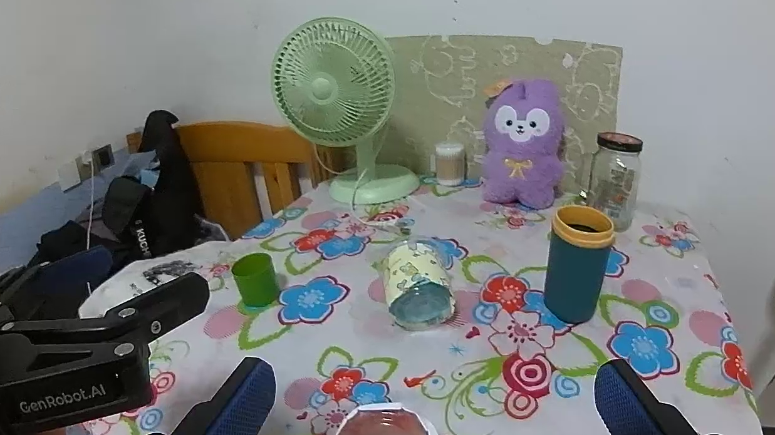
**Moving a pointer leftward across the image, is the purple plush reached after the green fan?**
no

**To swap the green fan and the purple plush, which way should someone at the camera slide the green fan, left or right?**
right

